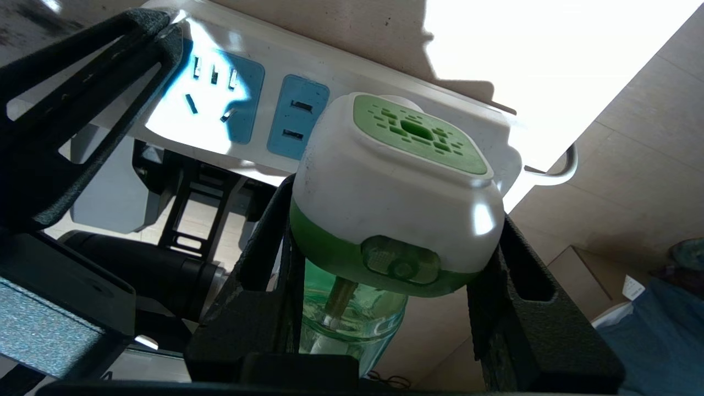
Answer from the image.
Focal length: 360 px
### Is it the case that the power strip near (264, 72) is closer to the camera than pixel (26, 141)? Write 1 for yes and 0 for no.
0

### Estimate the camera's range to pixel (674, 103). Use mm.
1005

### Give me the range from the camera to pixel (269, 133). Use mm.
170

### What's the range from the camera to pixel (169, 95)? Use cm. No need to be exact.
16

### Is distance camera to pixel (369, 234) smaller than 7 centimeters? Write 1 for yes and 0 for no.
0

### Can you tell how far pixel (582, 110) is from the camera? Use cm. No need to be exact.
17

